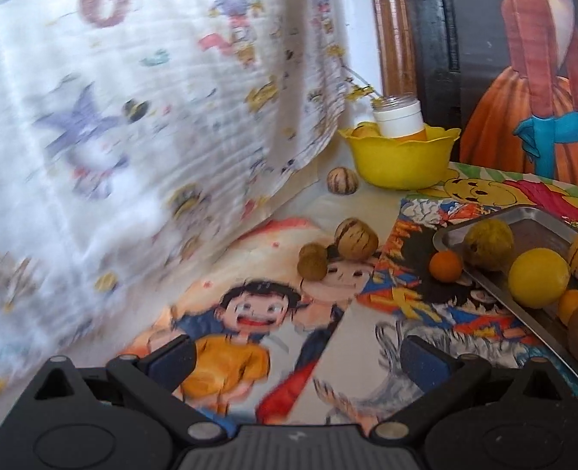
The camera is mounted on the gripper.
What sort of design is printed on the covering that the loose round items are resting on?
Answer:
Colorful cartoon characters
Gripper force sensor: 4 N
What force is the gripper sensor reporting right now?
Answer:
4 N
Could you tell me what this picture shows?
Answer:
A robot gripper's view of a surface with a colorful cartoon-print covering, with round fruit-like items, a dark tray holding more of them, and a yellow tub with a jar in it.
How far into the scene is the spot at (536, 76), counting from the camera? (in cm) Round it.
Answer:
About 58 cm
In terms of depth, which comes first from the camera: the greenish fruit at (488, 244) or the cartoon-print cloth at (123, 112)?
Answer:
The cartoon-print cloth
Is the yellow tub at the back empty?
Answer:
No, it has things in it.
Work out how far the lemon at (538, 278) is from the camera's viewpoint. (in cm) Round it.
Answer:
About 21 cm
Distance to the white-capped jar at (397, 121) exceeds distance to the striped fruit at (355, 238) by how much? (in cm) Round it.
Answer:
About 15 cm
